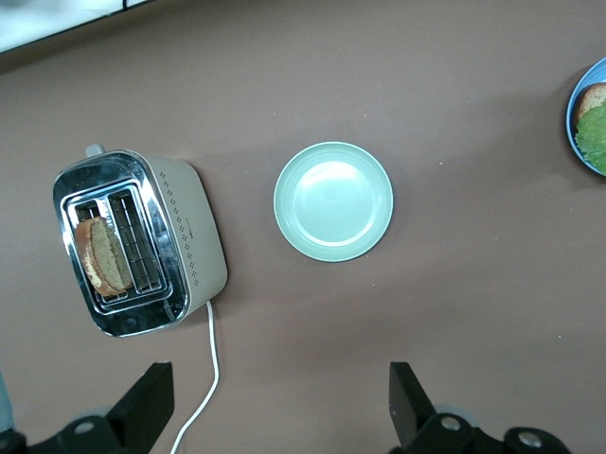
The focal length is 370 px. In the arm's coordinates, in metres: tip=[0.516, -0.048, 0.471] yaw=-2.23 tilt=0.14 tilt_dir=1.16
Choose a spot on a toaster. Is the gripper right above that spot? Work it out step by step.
Toaster: pixel (150, 198)
Going straight down, the gripper lands at: (336, 233)
Gap right in the image ≈ -0.234 m
Gap up in the image ≈ 0.072 m
Image right, in the arm's axes = (cos(yaw), sin(yaw)) = (cos(-2.23), sin(-2.23)) = (-0.612, -0.790)
Image up, in the arm's axes = (-sin(yaw), cos(yaw)) = (0.790, -0.612)
Move = gap right × image right + gap up × image up = -0.234 × (-0.612, -0.790) + 0.072 × (0.790, -0.612) = (0.200, 0.141) m
Goal = tip + move = (0.516, -0.048) + (0.200, 0.141) = (0.716, 0.093) m
Length of the move = √(0.200² + 0.141²) = 0.245 m
Lined up (within 0.02 m)? 0.245 ≥ 0.02, so no
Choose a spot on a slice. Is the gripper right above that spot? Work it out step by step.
Slice: pixel (99, 251)
Going straight down, the gripper lands at: (336, 233)
Gap right in the image ≈ -0.288 m
Gap up in the image ≈ 0.007 m (measured parallel to the ground, though from here the point appears below the landing spot)
Image right, in the arm's axes = (cos(yaw), sin(yaw)) = (cos(-2.23), sin(-2.23)) = (-0.612, -0.790)
Image up, in the arm's axes = (-sin(yaw), cos(yaw)) = (0.790, -0.612)
Move = gap right × image right + gap up × image up = -0.288 × (-0.612, -0.790) + 0.007 × (0.790, -0.612) = (0.182, 0.223) m
Goal = tip + move = (0.516, -0.048) + (0.182, 0.223) = (0.698, 0.175) m
Length of the move = √(0.182² + 0.223²) = 0.288 m
Lined up (within 0.02 m)? 0.288 ≥ 0.02, so no
